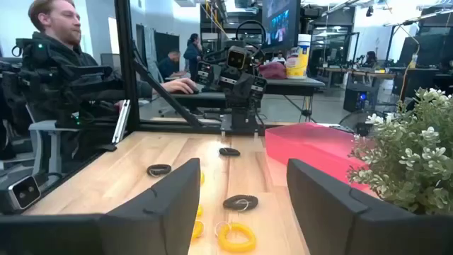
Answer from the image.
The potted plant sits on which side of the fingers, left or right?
right
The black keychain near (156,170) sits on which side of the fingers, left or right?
left
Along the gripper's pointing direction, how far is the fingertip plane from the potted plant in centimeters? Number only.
12.6
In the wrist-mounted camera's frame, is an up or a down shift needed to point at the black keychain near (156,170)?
down
